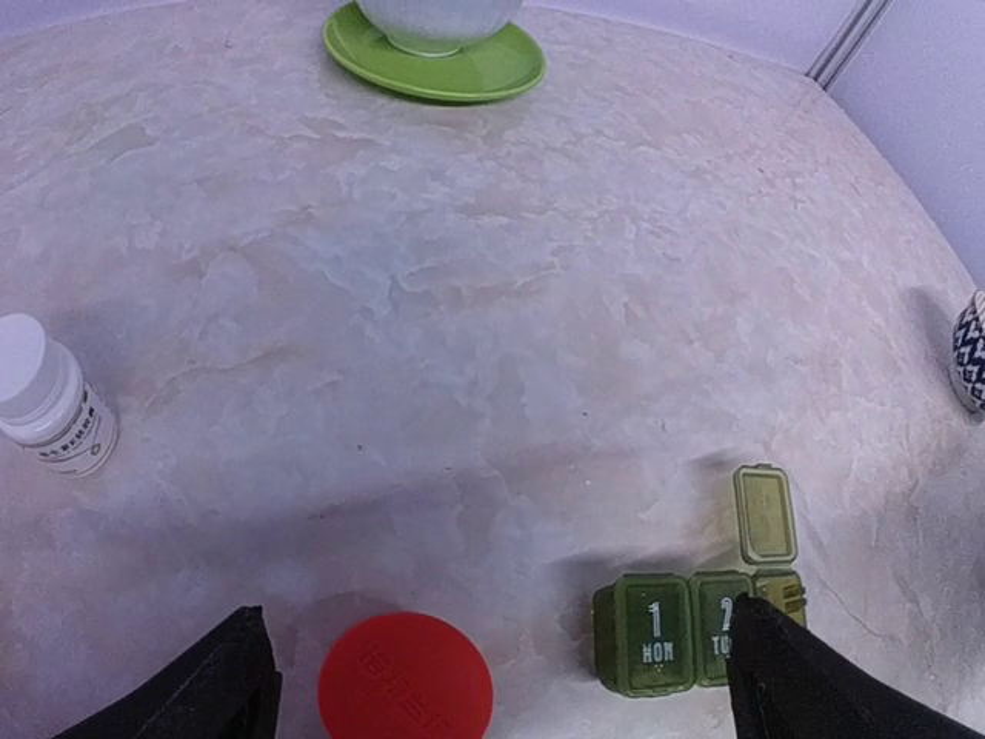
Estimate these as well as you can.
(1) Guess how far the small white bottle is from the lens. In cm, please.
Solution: 12.1 cm, roughly.
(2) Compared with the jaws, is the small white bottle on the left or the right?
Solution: Going by the photo, left.
